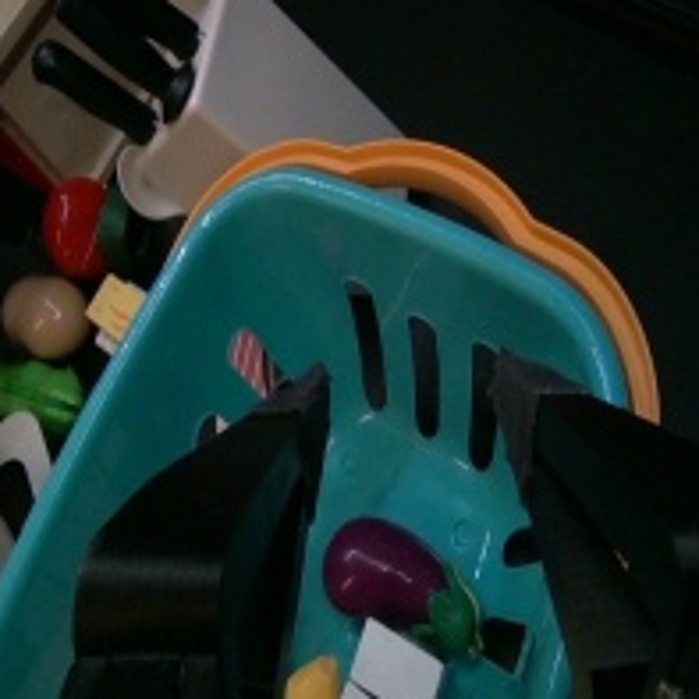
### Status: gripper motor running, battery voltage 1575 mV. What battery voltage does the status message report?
The reported battery voltage is 1575 mV.

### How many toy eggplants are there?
There is one toy eggplant.

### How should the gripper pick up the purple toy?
Grip gently around its rounded middle.

### Estimate the camera's range to the spot at (392,246). In inches, please. Leave out the unit.
9

### Which of these is closer to the viewer: the spot at (289,168) or the spot at (548,402)?
spot at (548,402)

### What distance is there between the teal basket at (168,399) and the spot at (289,168)? In inches, please. Leave out the unit.
4

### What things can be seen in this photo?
A teal basket with an orange handle, a toy eggplant, a white block, a knife block with black handles, and some other toy food are in view.

### Out of the teal basket at (168,399) and the spot at (534,317), which is closer in?
spot at (534,317)

